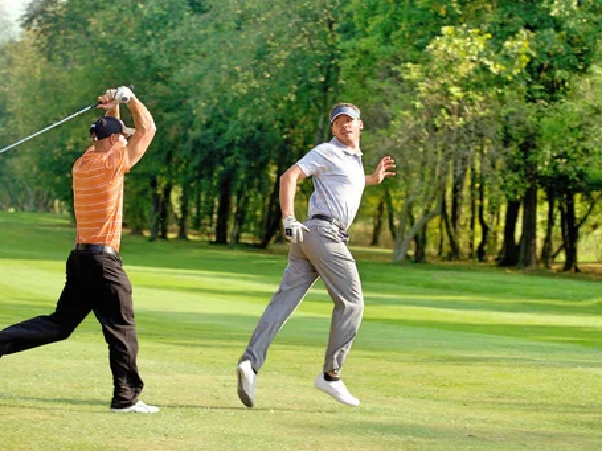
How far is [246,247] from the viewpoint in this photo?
70.3m

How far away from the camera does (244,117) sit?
59.0m

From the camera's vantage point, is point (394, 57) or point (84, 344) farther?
point (394, 57)

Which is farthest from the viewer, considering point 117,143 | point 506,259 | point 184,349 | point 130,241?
point 130,241

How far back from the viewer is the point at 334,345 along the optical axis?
1107 centimetres

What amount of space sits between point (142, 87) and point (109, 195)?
5562 cm

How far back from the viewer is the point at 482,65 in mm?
46742

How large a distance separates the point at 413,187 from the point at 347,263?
4072 centimetres

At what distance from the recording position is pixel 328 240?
1069 cm

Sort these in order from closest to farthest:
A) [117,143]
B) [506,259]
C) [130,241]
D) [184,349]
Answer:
1. [117,143]
2. [184,349]
3. [506,259]
4. [130,241]

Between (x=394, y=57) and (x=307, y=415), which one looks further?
(x=394, y=57)

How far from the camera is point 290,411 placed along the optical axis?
10486 mm

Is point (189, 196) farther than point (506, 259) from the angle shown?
Yes

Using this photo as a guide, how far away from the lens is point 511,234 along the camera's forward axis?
189 feet

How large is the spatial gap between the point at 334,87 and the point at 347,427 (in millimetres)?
47979

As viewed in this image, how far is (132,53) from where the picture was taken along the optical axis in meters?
64.3

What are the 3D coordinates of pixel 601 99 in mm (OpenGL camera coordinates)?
(9236, 3865, -43090)

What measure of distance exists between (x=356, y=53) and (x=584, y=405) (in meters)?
40.8

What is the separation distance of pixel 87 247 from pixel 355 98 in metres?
43.8

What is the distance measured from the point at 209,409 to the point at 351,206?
6.18ft

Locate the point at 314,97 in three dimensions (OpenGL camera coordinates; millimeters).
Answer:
(547, 5305, -57995)

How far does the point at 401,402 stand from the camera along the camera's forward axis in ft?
37.7

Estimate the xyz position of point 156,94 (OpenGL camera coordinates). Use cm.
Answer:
(-670, 608, -6520)
